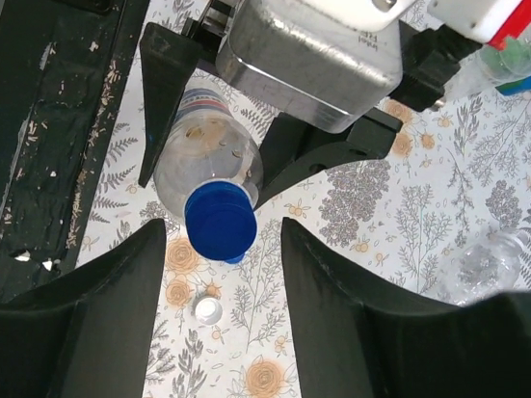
Of the statements the blue cap at pixel x=221, y=221 is nearer or the white cap at pixel x=208, y=308 is nearer, regarding closeness to the lens, which one holds?
Answer:
the blue cap is nearer
Is it correct to say that the white cap at pixel x=208, y=308 sits nearer to the camera than the blue cap at pixel x=221, y=221?
Answer:
no
